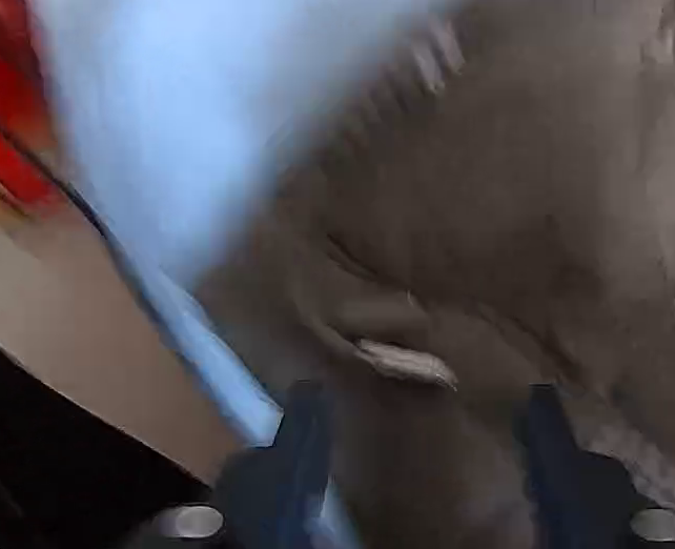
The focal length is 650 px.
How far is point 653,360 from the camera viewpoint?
129mm

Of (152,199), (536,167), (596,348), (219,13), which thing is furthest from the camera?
(219,13)

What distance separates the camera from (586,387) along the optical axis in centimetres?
13.4

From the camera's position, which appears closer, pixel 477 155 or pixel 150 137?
pixel 477 155

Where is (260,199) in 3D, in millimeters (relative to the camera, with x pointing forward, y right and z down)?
(250, -30, -29)

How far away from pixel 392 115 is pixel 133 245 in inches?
5.28

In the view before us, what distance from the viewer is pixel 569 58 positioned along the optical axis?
0.17 meters

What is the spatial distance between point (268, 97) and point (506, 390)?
181 millimetres

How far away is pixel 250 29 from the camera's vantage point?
30.3cm

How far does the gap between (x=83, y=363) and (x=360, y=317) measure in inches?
29.47

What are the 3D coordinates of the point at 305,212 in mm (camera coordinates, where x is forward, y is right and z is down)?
(196, -10, -19)

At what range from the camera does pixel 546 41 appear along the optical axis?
0.579ft

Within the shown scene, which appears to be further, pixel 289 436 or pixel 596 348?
pixel 596 348

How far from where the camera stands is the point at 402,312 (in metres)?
0.16

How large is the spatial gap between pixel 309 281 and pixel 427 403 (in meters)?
0.05

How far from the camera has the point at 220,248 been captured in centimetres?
24.6

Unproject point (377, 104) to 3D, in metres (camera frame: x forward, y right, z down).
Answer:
(0.199, 0.012, -0.054)

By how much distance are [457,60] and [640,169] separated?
0.239 feet

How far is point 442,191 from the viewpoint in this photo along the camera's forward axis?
17.4 cm

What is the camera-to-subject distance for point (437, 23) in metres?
0.20

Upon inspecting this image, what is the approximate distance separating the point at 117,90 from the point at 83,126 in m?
0.03

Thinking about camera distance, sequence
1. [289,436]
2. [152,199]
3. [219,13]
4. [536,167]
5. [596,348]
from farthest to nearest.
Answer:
[219,13] → [152,199] → [536,167] → [596,348] → [289,436]

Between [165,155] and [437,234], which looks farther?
[165,155]
